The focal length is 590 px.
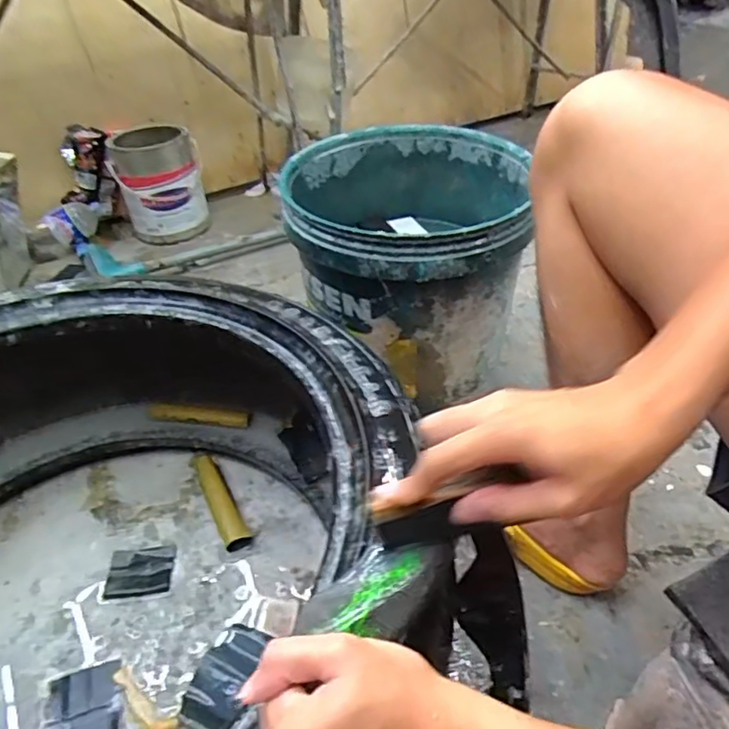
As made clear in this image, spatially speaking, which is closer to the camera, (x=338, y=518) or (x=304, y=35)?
(x=338, y=518)

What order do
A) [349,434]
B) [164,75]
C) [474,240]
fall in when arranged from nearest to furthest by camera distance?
1. [349,434]
2. [474,240]
3. [164,75]

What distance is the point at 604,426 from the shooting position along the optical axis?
0.289m

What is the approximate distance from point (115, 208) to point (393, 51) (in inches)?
28.51

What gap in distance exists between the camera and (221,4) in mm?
1147

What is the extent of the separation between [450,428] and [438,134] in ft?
1.970

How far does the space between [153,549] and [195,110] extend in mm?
960

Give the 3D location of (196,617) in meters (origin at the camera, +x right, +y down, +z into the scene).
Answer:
(-0.179, 0.269, 0.625)

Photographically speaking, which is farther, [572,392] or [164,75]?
[164,75]

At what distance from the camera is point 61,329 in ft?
2.140

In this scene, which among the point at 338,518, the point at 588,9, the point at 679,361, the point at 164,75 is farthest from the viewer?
the point at 588,9

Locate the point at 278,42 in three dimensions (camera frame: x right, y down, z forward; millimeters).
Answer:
(-171, -641, 1170)

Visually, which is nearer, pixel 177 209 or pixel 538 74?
pixel 177 209

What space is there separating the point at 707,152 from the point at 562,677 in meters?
0.475

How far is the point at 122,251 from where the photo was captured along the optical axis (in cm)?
122.0

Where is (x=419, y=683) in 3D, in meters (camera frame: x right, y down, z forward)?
(0.026, 0.150, 0.276)

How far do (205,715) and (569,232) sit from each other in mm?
527

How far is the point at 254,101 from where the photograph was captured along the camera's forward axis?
124.4cm

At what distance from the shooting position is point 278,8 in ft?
4.158

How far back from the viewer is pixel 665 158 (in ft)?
1.313

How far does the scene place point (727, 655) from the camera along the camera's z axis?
368mm

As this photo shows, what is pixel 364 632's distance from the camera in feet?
1.004

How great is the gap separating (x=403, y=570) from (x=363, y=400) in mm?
197
